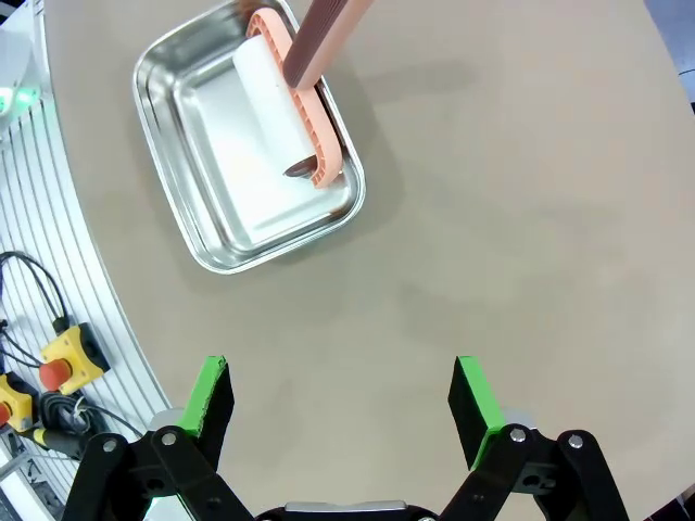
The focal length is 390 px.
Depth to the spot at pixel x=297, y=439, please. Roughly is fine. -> Seen from the camera, the spot at pixel x=297, y=439 lies at a depth of 328 millimeters.
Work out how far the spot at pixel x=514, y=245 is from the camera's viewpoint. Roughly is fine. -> By my estimate, the spot at pixel x=514, y=245 is 295 millimeters from the camera.
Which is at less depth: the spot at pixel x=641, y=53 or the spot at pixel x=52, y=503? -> When the spot at pixel x=641, y=53 and the spot at pixel x=52, y=503 are compared by distance to the camera, the closer is the spot at pixel x=641, y=53.
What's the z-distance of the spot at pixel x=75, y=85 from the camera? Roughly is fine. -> The spot at pixel x=75, y=85 lies at roughly 293 millimeters from the camera.
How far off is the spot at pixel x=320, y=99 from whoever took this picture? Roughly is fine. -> The spot at pixel x=320, y=99 has a depth from the camera of 241 millimeters.
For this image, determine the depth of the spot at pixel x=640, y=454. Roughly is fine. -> The camera depth at the spot at pixel x=640, y=454 is 317 millimeters.
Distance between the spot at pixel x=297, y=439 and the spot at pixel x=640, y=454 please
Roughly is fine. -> The distance separating the spot at pixel x=297, y=439 and the spot at pixel x=640, y=454 is roughly 377 millimeters.
